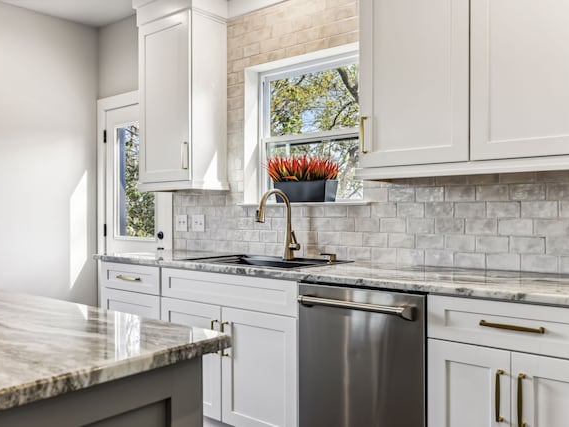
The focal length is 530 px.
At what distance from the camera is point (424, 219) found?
100 inches

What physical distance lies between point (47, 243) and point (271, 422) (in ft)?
8.55

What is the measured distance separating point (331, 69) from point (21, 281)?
2.80 metres

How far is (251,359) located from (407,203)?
3.52 ft

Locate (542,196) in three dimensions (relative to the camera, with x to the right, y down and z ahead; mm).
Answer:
(1087, -72, 2200)

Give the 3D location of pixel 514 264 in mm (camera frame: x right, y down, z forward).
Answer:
(997, 221, 2263)

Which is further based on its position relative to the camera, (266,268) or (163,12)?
(163,12)

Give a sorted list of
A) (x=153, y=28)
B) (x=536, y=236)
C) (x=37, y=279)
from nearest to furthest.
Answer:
(x=536, y=236) → (x=153, y=28) → (x=37, y=279)

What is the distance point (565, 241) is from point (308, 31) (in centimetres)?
178

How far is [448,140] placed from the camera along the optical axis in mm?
2144

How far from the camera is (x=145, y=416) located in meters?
0.94

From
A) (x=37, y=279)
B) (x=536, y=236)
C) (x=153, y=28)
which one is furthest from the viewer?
(x=37, y=279)

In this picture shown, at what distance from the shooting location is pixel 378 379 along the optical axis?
78.6 inches

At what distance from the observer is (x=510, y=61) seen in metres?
1.98

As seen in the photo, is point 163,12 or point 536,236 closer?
point 536,236

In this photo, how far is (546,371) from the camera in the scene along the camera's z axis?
5.37 feet

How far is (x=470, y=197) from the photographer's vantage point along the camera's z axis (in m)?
2.39

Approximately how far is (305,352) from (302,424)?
1.05 feet

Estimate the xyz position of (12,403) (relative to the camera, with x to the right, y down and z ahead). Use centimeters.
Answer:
(-38, 27, 74)

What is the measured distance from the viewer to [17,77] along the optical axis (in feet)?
13.1

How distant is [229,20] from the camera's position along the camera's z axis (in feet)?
11.4

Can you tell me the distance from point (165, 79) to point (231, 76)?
1.39ft

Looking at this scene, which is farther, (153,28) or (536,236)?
(153,28)
